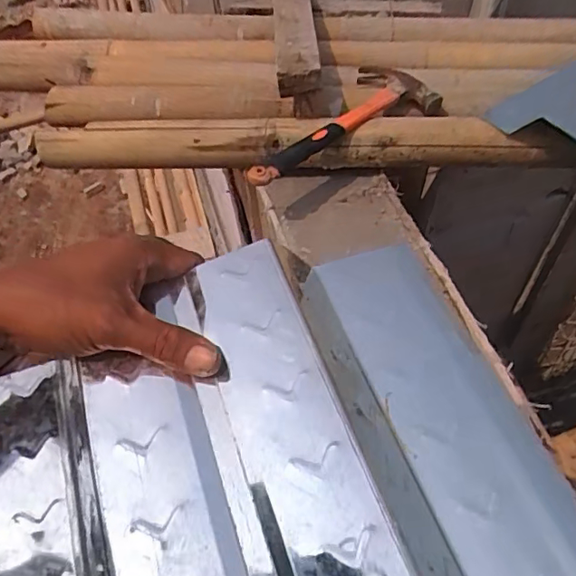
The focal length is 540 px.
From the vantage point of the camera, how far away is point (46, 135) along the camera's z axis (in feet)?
2.51

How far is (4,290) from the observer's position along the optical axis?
0.993 ft

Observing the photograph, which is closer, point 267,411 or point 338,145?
point 267,411

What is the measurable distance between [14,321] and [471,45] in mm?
791

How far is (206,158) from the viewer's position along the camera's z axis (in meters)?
0.76

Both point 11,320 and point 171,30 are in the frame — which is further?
point 171,30

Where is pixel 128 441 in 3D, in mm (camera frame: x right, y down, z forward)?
(-88, 85, 297)

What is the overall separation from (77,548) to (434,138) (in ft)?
1.95

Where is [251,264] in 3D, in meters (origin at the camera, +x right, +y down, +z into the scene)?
(-0.025, -0.015, 0.360)

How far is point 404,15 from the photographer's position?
87.7 cm

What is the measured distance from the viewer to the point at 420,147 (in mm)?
699

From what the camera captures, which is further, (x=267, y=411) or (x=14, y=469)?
(x=14, y=469)

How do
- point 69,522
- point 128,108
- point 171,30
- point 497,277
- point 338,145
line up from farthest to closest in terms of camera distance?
point 497,277, point 171,30, point 128,108, point 338,145, point 69,522

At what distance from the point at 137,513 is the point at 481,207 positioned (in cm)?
144.2

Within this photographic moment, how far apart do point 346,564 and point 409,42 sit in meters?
0.79

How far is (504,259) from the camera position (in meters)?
1.75

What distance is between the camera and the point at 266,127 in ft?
2.39

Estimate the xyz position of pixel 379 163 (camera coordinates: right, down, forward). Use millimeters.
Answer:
(124, -168, 726)

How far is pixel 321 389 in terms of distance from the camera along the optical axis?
0.31 meters

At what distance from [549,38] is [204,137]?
56.3 cm

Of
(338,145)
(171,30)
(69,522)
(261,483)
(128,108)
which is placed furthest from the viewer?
(171,30)

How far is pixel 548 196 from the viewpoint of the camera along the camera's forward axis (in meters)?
1.58

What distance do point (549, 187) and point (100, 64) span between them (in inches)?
49.20
